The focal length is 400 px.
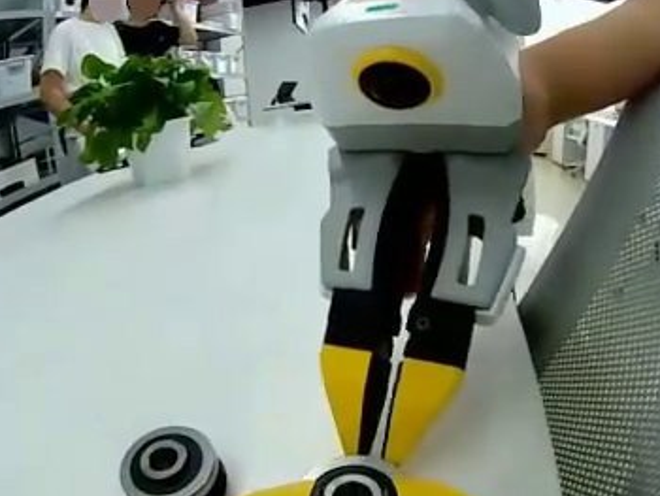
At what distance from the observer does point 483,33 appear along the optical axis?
100 millimetres

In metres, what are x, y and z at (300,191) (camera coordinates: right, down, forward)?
(-0.042, -0.081, 0.564)

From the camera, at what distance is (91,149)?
2.278 feet

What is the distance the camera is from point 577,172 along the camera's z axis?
430.2 cm

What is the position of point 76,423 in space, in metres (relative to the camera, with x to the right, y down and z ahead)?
(-0.141, 0.088, 0.170)

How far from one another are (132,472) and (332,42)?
0.542 feet

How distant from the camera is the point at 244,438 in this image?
0.526ft

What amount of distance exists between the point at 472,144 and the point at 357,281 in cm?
6.9

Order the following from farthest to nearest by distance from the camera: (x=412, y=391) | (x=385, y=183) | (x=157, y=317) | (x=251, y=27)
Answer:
(x=251, y=27)
(x=157, y=317)
(x=385, y=183)
(x=412, y=391)

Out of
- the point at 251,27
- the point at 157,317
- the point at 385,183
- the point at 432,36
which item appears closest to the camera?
the point at 432,36

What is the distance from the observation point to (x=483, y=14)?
10.6 cm

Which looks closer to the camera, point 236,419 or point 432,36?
point 432,36

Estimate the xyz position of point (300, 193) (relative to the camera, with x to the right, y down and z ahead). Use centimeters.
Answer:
(-4.1, -7.7, 55.5)

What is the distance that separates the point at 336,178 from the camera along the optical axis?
17.0cm

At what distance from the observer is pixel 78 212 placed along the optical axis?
67.4 cm

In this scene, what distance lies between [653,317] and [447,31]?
15.4 centimetres

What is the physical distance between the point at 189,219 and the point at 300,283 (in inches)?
10.28

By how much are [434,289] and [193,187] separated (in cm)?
62.6

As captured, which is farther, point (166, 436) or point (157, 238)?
point (157, 238)

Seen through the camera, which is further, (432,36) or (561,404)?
(561,404)

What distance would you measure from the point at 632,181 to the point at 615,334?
0.09 m

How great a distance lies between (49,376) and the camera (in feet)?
0.68

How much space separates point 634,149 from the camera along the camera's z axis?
185 millimetres
